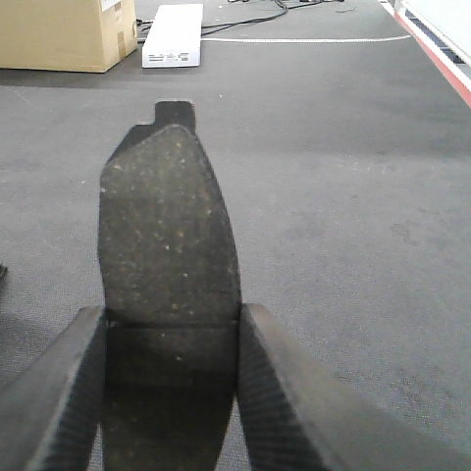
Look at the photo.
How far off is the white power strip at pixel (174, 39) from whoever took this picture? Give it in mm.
Around 1231 millimetres
